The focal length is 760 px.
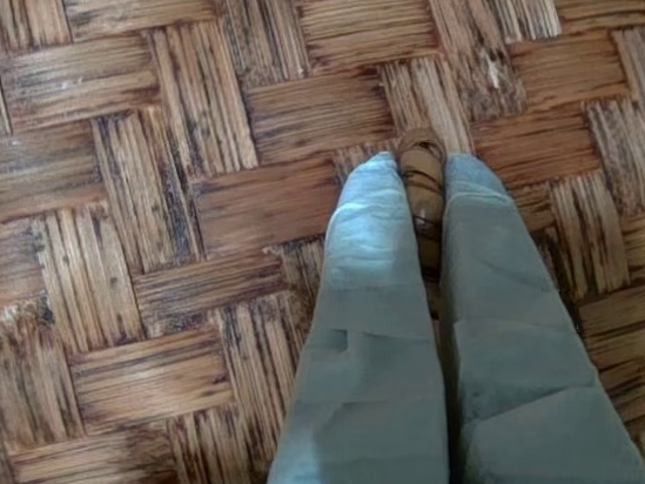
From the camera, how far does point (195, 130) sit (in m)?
0.152

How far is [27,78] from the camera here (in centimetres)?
14.9

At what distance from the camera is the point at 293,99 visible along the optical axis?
0.154 meters

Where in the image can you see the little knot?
(422,169)

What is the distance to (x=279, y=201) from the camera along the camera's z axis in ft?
0.497

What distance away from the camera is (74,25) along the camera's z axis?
15.0cm

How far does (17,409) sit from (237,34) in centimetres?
8.4

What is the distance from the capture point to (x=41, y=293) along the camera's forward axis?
14.7 cm

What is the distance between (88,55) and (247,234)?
48mm

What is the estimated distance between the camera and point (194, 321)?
149 mm

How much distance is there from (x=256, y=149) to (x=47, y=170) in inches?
1.60

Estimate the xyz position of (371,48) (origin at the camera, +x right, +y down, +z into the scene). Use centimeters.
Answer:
(1.0, -4.1, 15.6)

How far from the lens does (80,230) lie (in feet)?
0.487

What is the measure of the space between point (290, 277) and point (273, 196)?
0.017m

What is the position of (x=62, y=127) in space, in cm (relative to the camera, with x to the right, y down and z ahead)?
(-5.1, -2.3, 15.0)
